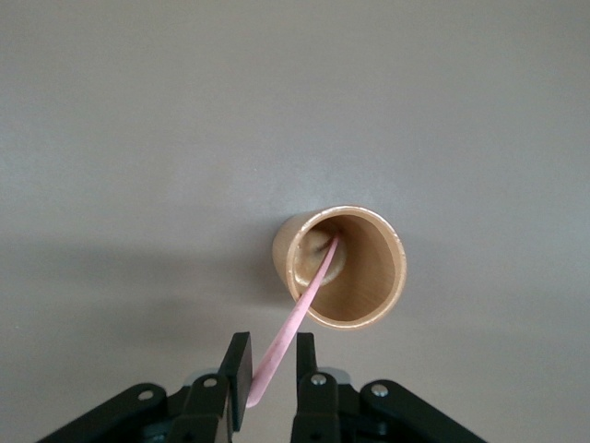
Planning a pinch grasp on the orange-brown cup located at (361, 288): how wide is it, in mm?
around 81 millimeters
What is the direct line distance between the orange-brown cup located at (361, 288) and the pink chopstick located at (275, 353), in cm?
around 13.4 centimeters
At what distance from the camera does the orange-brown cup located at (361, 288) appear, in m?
around 0.280 meters
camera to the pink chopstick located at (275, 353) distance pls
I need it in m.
around 0.160 meters
